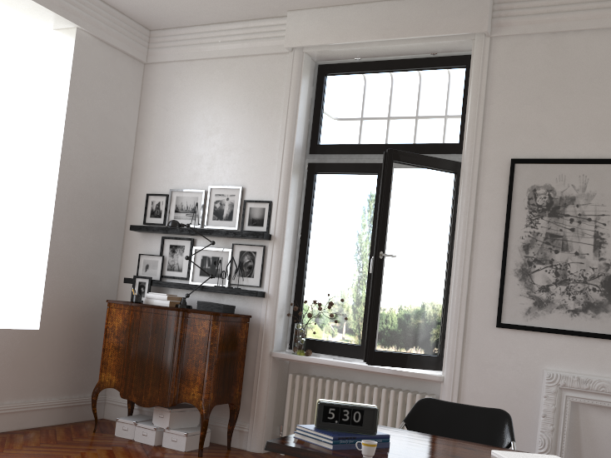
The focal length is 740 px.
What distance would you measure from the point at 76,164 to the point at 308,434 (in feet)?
14.5

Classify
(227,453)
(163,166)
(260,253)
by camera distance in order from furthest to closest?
(163,166) > (260,253) > (227,453)

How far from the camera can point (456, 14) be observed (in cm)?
612

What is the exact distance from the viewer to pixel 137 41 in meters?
7.45

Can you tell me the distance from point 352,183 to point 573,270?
208 centimetres

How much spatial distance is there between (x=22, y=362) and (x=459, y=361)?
12.2ft

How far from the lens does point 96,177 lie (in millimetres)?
7053

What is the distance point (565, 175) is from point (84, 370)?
4648 mm

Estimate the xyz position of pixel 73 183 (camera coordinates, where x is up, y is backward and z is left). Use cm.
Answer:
(42, -677, 215)

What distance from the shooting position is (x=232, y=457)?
617 centimetres

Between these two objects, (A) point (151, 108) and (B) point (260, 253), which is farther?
(A) point (151, 108)

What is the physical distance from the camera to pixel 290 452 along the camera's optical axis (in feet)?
10.0

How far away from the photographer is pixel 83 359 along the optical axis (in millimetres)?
6981

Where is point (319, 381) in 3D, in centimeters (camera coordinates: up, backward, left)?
(-134, -646, -12)

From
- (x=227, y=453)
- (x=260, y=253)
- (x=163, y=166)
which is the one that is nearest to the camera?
(x=227, y=453)

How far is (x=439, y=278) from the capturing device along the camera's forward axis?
6188 millimetres

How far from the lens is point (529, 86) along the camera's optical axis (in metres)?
5.94

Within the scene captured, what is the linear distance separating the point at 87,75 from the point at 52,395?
9.82ft

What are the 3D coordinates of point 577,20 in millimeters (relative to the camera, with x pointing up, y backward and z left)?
(1587, -5827, -2067)

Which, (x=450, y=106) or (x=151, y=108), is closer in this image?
(x=450, y=106)

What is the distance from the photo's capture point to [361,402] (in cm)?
634

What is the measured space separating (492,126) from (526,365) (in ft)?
6.21

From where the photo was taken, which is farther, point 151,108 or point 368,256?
point 151,108
